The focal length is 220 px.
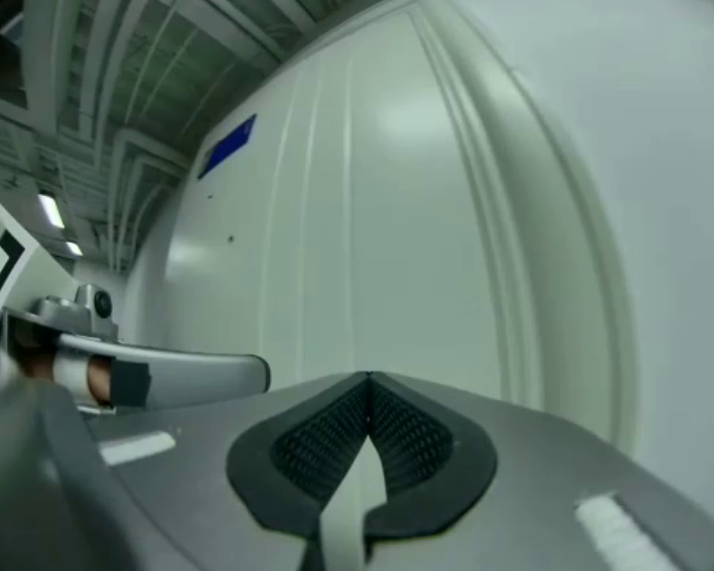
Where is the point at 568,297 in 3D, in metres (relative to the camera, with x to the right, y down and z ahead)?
(0.167, 0.013, 0.133)

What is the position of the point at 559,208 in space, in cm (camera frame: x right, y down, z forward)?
(17.4, -6.4, 14.0)

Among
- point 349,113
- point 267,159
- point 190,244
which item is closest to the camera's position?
point 349,113

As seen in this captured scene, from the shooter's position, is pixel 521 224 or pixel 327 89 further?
pixel 327 89

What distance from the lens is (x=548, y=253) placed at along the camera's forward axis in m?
0.146

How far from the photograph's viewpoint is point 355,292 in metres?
0.248

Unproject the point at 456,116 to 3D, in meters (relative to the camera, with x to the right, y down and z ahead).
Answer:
(0.117, -0.202, 0.206)

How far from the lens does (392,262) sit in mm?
230

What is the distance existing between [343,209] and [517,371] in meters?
0.258

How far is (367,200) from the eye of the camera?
0.845ft

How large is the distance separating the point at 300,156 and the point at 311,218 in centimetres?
13.4

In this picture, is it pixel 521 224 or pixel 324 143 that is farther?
pixel 324 143

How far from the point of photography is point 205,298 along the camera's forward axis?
43.4 cm

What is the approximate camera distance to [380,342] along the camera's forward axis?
225 mm

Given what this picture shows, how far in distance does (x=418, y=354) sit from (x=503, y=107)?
284mm

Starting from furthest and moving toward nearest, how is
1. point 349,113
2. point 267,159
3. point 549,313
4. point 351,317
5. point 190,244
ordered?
point 190,244 → point 267,159 → point 349,113 → point 351,317 → point 549,313

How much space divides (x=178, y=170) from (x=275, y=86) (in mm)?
1174

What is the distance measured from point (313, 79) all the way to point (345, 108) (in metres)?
0.200

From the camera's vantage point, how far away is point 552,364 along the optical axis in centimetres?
13.7

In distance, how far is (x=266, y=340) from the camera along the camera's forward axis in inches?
12.40

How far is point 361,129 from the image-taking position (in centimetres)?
28.1

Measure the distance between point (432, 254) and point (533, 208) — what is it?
0.104 meters

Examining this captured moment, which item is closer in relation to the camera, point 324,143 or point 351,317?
point 351,317
